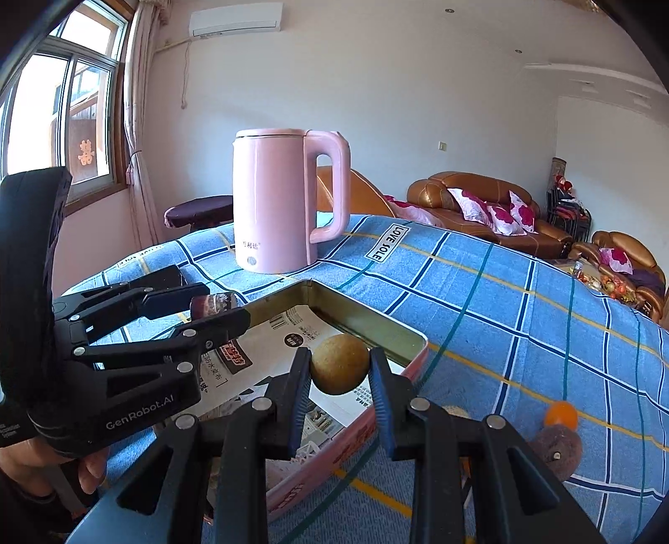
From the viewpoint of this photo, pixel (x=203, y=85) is 1.4 m away.
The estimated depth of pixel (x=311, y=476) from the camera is 0.1 m.
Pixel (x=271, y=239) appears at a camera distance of 0.4 m.
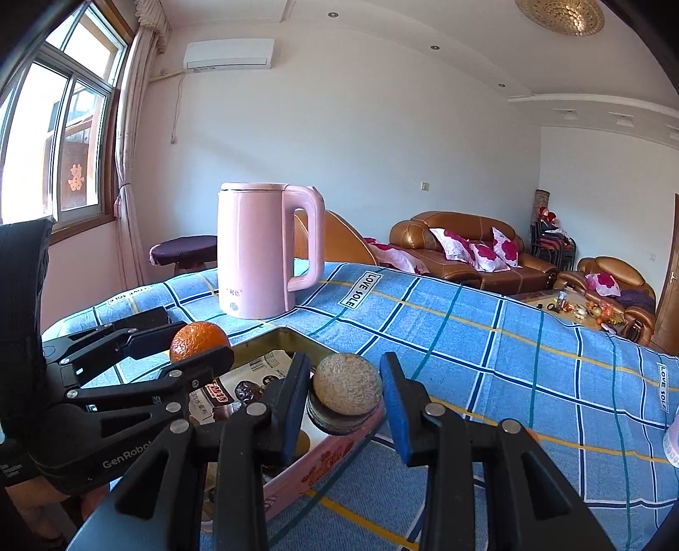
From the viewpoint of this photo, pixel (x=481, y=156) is 2.7 m away.
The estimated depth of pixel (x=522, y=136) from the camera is 2.8 m.
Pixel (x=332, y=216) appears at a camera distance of 1.3 m.
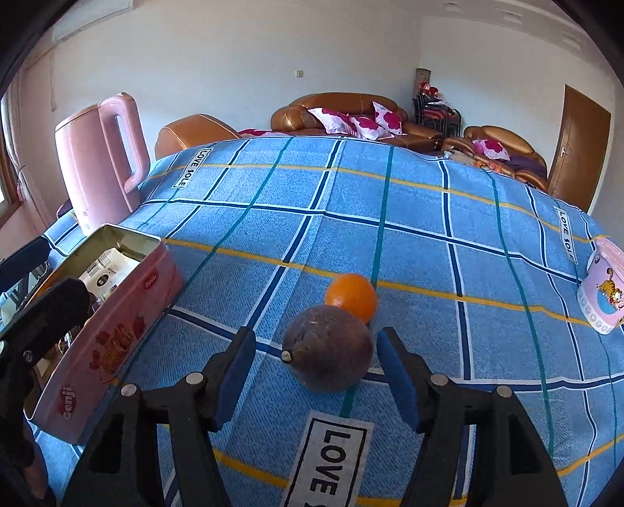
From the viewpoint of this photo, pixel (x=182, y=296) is 0.2 m away.
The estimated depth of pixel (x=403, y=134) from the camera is 2.4 m.
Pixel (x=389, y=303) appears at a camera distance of 0.2 m.
